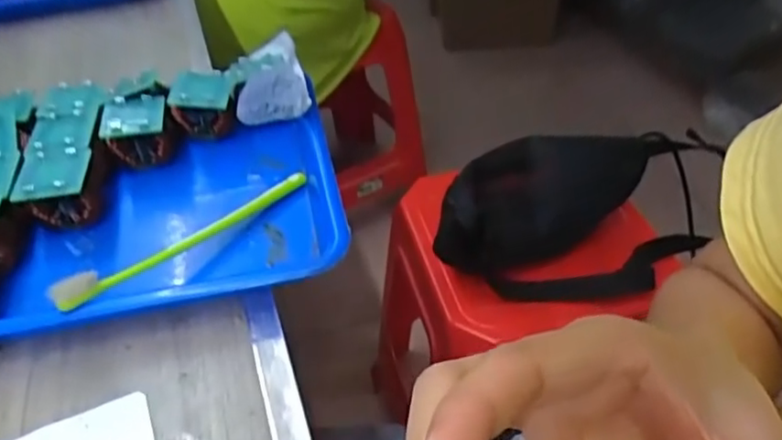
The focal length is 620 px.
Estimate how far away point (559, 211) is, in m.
0.633
